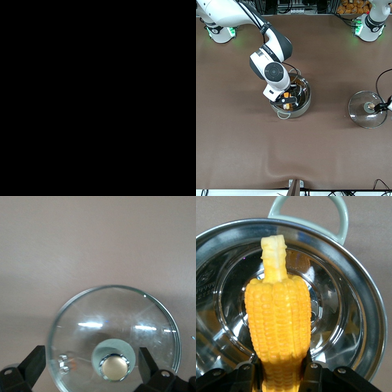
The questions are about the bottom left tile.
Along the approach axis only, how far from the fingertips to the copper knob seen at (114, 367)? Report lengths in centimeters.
6.2 centimeters
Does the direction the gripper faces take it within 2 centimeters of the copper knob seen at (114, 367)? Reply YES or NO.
NO
